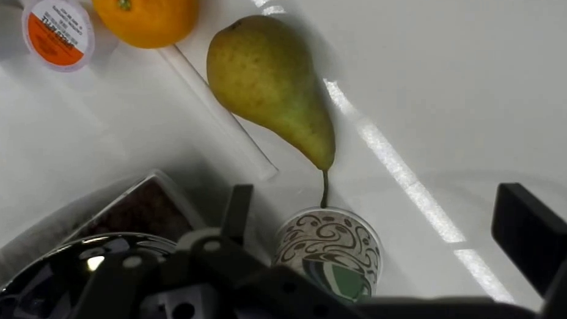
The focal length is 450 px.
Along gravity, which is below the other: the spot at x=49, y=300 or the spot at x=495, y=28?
the spot at x=495, y=28
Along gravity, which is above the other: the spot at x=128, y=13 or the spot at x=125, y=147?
the spot at x=128, y=13
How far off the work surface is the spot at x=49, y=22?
approximately 45 millimetres
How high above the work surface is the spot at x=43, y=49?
approximately 45 millimetres
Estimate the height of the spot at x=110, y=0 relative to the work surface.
approximately 58 millimetres
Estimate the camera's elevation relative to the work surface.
approximately 308 millimetres
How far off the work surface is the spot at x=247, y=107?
approximately 53 millimetres
